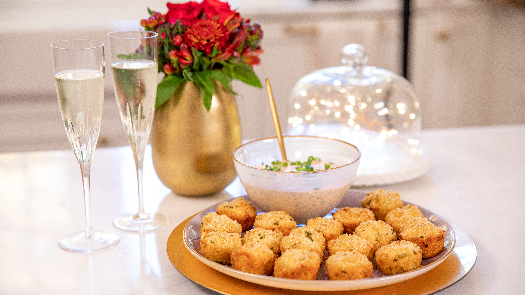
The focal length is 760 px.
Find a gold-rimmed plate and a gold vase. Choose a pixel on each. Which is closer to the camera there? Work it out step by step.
Gold-rimmed plate: pixel (321, 277), depth: about 77.8 cm
Gold vase: pixel (195, 141), depth: about 99.1 cm
Comparison: 77.8 < 99.1
Closer to the camera: gold-rimmed plate
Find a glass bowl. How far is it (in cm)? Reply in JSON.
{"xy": [297, 183], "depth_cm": 87.3}
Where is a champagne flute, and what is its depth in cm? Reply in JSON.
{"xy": [82, 123], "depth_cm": 84.3}
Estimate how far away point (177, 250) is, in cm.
83.3
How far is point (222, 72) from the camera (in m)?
0.981
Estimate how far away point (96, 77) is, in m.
0.828
